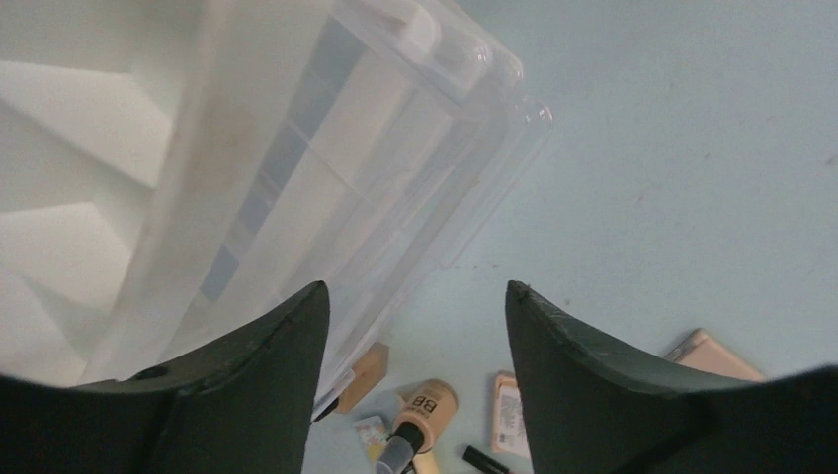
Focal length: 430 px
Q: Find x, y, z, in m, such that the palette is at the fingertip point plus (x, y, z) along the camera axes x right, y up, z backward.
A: [0.070, -0.118, -0.181]
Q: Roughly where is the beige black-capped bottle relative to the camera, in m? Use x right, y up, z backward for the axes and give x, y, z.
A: [0.005, -0.132, -0.333]
